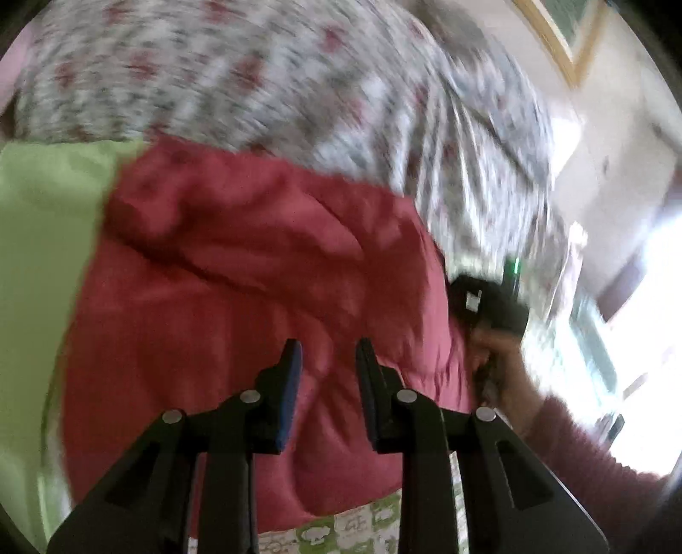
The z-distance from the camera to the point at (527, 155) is 45 centimeters.
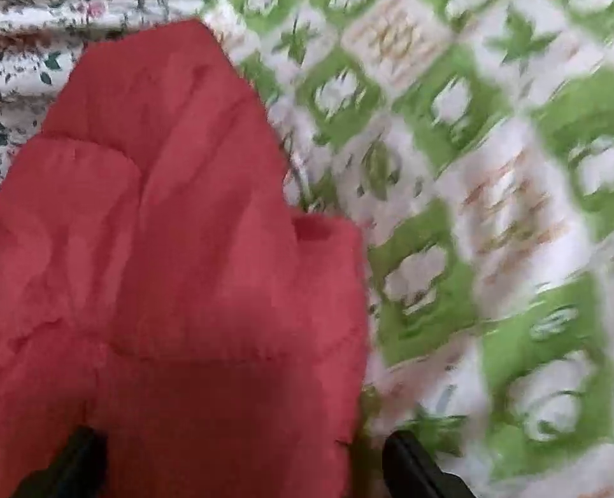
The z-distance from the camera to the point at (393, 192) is 14 centimeters.
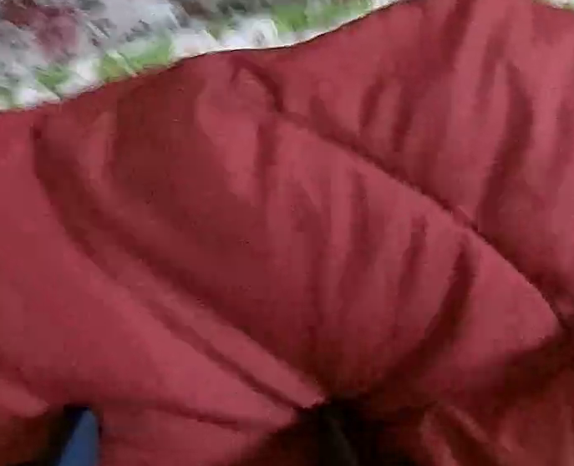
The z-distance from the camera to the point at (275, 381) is 11 centimeters.
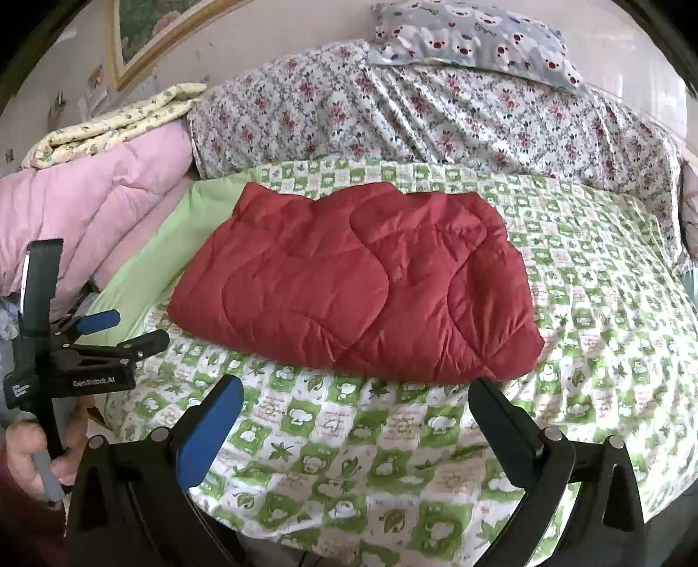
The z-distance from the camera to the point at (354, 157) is 64 centimeters.
